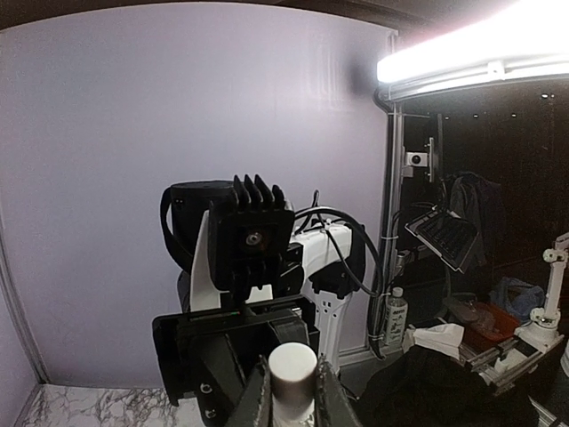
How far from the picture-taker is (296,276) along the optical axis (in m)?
0.30

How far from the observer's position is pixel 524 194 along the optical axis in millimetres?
2827

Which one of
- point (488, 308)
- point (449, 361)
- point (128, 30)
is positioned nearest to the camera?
point (128, 30)

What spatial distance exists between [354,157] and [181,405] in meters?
0.74

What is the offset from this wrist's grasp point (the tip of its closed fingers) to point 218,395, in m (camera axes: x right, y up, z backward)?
(-0.034, -0.028, -0.026)

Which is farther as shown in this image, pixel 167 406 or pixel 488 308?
pixel 488 308

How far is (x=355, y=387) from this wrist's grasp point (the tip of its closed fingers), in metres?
0.72

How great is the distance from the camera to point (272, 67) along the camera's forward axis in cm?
60.7

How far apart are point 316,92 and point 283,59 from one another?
0.11 meters

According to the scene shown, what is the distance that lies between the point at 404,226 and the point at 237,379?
2.328ft

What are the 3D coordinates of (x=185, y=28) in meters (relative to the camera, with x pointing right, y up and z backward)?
(-0.229, 0.416, -0.537)

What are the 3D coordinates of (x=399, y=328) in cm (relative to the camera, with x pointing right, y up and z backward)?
(33.9, -33.9, -85.0)

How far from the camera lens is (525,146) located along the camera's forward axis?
2.70 m

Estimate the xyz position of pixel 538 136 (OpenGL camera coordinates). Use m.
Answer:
(3.047, 1.014, -2.722)

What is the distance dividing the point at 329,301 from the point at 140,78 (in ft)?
1.94

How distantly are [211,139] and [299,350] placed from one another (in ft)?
1.93

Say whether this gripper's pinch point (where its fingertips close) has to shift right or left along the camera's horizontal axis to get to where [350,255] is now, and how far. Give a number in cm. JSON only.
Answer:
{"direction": "right", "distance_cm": 9.7}

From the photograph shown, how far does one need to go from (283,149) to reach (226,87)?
18.7 centimetres

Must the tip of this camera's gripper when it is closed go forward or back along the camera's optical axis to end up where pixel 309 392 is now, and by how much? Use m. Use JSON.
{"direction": "back", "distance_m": 0.022}

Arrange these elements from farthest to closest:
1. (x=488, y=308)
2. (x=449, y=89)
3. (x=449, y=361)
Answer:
(x=488, y=308) > (x=449, y=361) > (x=449, y=89)

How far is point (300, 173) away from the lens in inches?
26.70

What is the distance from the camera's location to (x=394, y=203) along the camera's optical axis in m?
0.74

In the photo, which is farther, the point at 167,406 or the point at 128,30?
the point at 167,406

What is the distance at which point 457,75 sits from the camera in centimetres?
42.1

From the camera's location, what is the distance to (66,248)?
1.875 feet

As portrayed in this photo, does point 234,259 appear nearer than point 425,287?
Yes

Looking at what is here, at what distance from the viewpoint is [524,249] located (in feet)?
9.86
